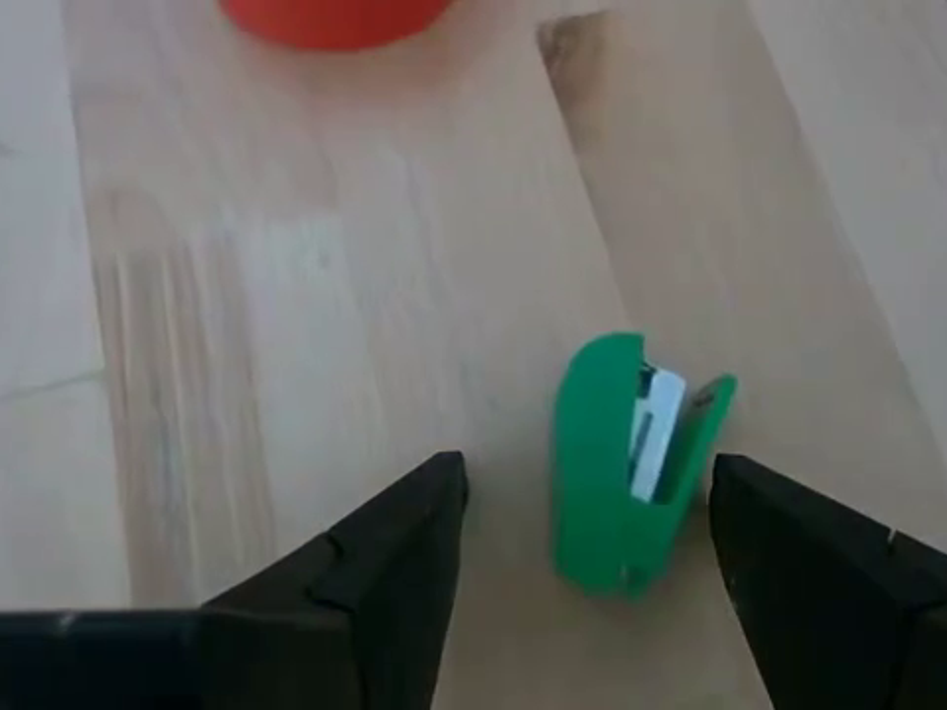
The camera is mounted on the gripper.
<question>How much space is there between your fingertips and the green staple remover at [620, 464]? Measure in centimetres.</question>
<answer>approx. 1.6 cm</answer>
